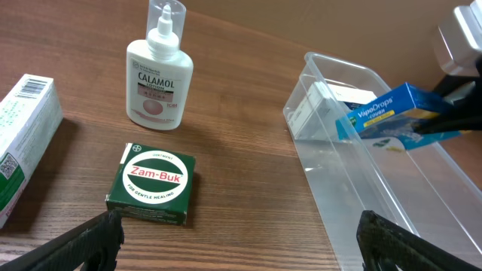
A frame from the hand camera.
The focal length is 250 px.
If you stood in front of the camera looking at it, would the dark green ointment box @ (x=149, y=194) be on your right? -> yes
Is a small rightward camera yaw a good way to centre the dark green ointment box @ (x=149, y=194)? -> no
